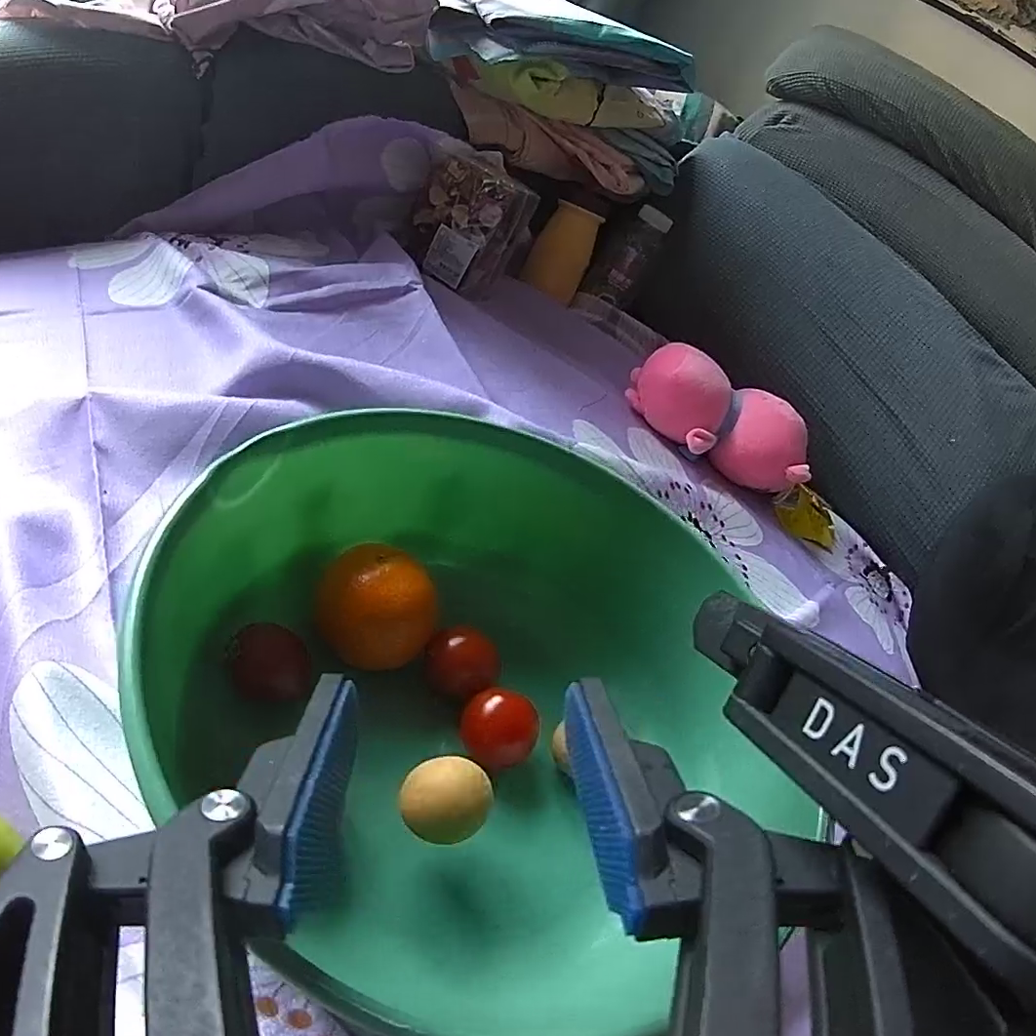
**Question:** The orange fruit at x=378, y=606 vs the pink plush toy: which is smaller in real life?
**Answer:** orange fruit

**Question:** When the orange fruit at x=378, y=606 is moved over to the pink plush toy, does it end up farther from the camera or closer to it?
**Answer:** farther

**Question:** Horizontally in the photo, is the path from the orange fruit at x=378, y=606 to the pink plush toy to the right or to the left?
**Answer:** right

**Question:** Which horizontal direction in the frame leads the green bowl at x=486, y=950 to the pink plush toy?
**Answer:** right

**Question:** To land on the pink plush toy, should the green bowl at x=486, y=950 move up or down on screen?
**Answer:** up

